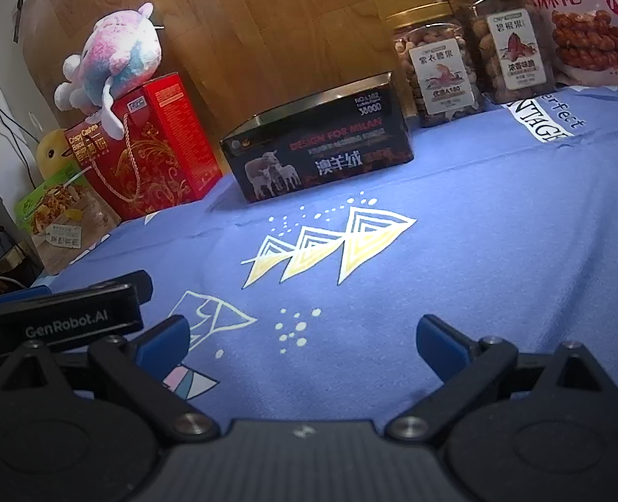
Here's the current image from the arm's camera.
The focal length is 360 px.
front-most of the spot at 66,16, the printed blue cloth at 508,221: printed blue cloth at 508,221
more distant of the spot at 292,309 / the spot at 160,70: spot at 160,70
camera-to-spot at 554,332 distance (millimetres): 144
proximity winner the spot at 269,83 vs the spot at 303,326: spot at 303,326
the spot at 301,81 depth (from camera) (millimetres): 528
